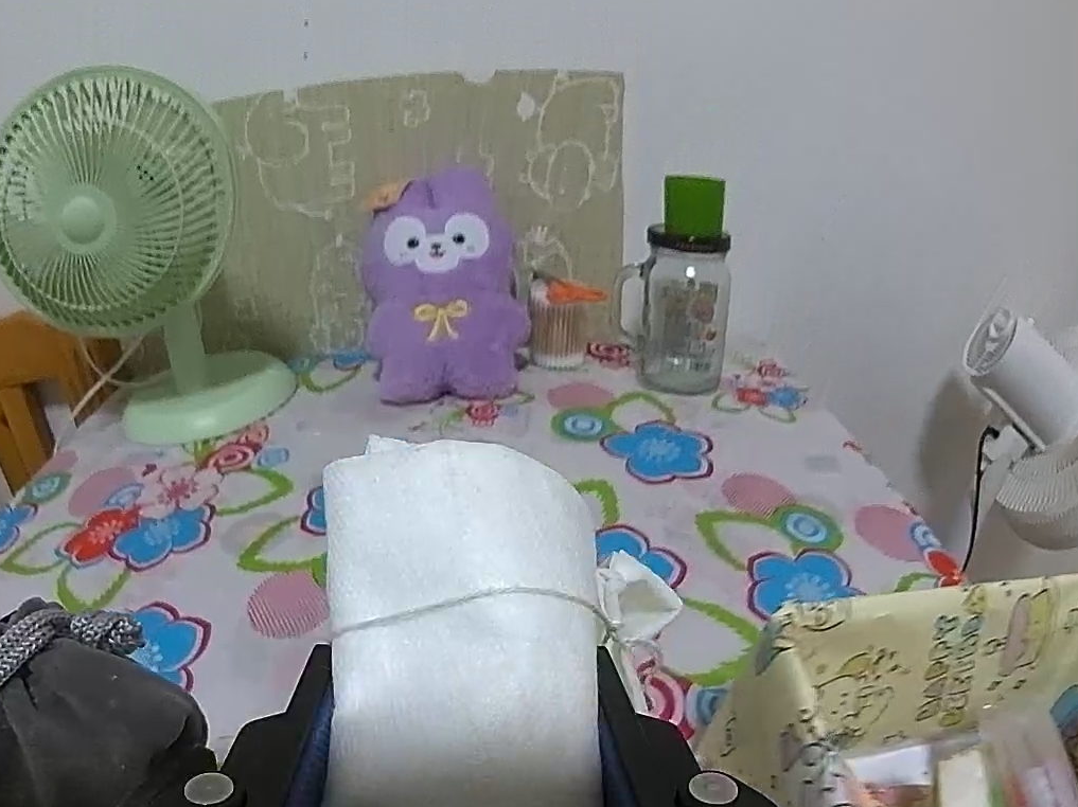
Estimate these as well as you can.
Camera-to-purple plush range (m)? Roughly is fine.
0.52 meters.
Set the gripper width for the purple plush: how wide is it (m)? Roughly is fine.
0.13 meters.
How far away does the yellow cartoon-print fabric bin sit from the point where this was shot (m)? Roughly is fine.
0.19 meters.
